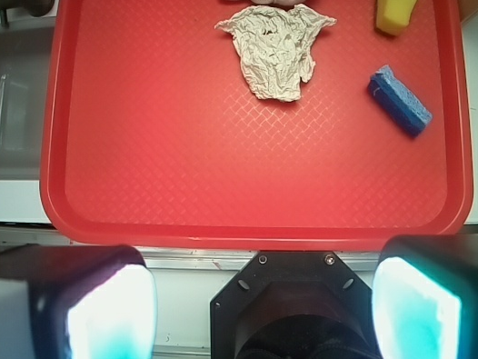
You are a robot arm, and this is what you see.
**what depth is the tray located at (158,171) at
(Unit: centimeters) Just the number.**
29.5

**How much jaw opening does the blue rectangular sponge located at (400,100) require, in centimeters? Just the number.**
3.0

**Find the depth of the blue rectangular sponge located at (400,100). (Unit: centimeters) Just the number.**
27.5

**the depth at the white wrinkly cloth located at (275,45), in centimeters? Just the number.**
29.1

